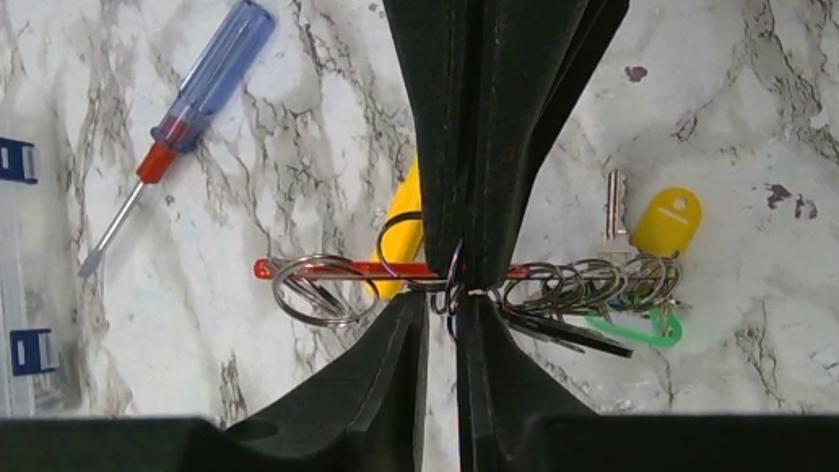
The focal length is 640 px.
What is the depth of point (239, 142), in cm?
36.4
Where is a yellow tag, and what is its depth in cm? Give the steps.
Location: (670, 220)
Opposite edges: (651, 253), (689, 192)
Span in pixels = sqrt((689 - 651)^2 + (253 - 192)^2) = 72 px
Real span ≈ 3.0 cm
Depth = focal length * real span / span in pixels = 640 * 3.0 / 72 = 26.7 cm
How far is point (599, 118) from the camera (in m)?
0.287
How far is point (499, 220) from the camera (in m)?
0.132
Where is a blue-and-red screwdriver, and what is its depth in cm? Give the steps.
Location: (212, 82)
Opposite edges: (82, 277), (261, 8)
Span in pixels = sqrt((261 - 82)^2 + (277 - 8)^2) = 323 px
Real span ≈ 19.4 cm
Depth = focal length * real span / span in pixels = 640 * 19.4 / 323 = 38.4 cm
